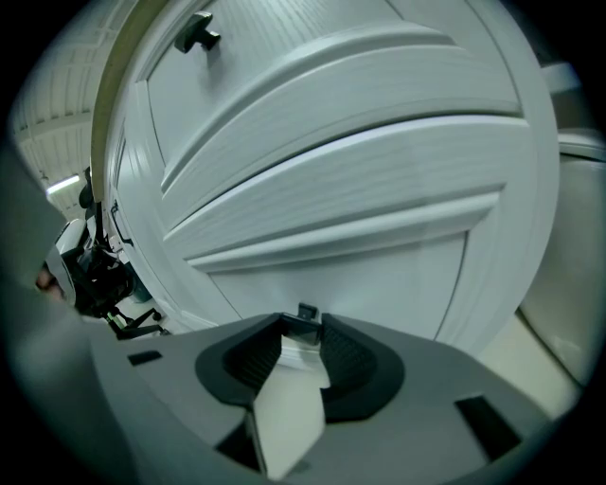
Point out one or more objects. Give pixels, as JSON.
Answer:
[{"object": "small dark knob", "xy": [306, 320]}]

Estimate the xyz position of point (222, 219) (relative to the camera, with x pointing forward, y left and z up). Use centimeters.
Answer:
(8.2, 5.0, 1.3)

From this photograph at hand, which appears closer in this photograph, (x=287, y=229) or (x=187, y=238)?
(x=287, y=229)

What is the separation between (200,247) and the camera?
0.383 ft

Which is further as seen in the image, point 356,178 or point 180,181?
point 180,181

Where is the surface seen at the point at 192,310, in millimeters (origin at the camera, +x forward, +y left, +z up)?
(232, 224, -144)

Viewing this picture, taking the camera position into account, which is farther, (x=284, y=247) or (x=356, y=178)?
(x=284, y=247)

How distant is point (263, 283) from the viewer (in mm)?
112

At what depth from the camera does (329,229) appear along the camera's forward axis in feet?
0.210

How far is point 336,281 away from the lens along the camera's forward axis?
0.313ft

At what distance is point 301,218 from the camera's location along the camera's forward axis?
66mm

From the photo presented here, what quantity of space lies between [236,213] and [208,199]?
31 millimetres

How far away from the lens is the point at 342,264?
0.090 meters

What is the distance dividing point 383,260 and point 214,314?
23.5 cm

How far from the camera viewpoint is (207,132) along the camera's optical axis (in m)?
0.061

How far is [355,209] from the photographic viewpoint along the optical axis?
5.7 cm

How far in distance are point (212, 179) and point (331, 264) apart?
3.59 inches

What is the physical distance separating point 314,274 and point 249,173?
0.074 metres
